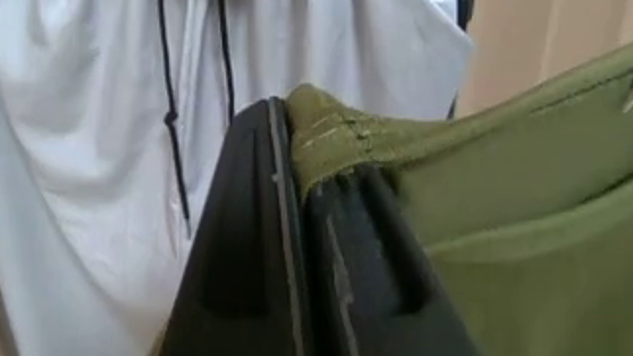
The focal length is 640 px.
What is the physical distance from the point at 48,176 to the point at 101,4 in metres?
0.184

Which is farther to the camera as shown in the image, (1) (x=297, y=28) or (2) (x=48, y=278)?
(2) (x=48, y=278)

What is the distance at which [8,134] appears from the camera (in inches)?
22.82

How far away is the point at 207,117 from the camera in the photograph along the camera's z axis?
513mm

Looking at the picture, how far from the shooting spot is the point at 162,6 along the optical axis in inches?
18.13

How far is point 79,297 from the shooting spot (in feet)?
2.362

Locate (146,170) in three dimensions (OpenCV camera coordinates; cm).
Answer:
(-15.2, -0.8, 56.4)

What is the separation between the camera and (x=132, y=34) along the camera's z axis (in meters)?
0.490

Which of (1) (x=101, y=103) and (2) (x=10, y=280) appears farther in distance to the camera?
(2) (x=10, y=280)

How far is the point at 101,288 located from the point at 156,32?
29.5 cm

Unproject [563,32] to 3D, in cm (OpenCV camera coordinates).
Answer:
(38.6, -23.3, 106.6)

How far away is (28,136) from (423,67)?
35.1 cm

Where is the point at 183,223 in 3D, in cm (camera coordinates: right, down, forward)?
(-11.9, 3.9, 57.0)

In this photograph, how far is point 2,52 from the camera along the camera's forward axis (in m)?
0.507

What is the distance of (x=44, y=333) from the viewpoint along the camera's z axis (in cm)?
74.1

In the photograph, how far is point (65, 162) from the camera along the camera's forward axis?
572 mm

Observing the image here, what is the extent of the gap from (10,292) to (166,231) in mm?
237

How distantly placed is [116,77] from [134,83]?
0.056ft

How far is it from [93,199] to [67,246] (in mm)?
88

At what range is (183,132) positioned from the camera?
0.514 meters

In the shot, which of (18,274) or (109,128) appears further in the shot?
(18,274)
